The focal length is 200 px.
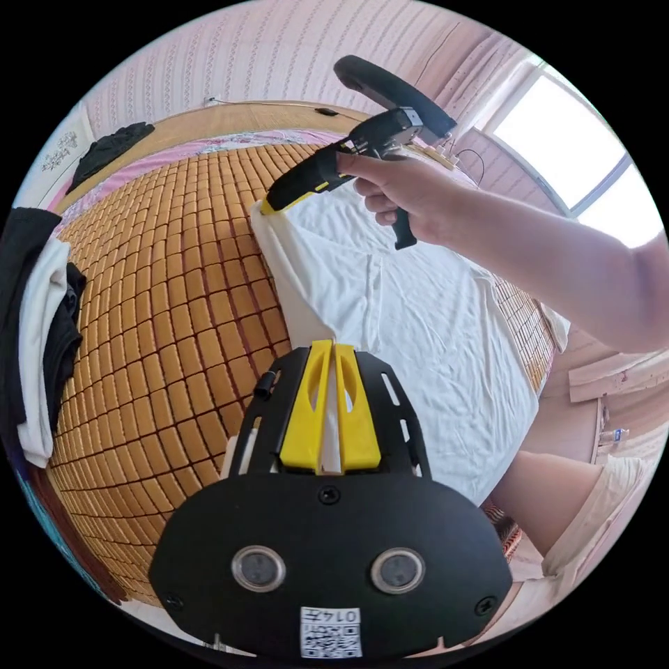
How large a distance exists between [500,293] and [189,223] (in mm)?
630

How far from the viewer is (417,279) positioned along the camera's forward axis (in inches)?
11.15

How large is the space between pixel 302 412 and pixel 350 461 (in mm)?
28

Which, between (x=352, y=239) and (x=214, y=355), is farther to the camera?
(x=352, y=239)

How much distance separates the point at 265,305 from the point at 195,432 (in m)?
0.15

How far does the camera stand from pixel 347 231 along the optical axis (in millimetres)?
276

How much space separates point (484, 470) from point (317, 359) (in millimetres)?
318

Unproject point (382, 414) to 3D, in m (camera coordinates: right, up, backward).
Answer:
(0.018, -0.030, -0.075)

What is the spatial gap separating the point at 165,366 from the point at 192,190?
1.021 feet

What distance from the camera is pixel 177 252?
0.18m

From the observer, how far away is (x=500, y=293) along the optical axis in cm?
36.7

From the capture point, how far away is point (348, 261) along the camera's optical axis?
254 millimetres

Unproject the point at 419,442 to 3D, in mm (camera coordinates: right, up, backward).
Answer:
(31, -39, -66)

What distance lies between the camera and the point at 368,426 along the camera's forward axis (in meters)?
0.07

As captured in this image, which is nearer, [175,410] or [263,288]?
[175,410]

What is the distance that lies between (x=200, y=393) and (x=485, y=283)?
1.708 feet

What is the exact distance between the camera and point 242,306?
19.2 cm

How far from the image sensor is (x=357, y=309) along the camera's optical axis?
23.0 cm

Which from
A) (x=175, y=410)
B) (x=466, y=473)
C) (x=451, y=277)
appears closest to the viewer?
(x=175, y=410)

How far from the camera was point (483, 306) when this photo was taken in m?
0.32

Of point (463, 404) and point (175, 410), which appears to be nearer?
point (175, 410)

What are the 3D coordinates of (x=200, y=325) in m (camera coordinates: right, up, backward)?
(-0.142, 0.016, -0.172)

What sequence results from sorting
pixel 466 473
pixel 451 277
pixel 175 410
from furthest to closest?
pixel 451 277 > pixel 466 473 > pixel 175 410
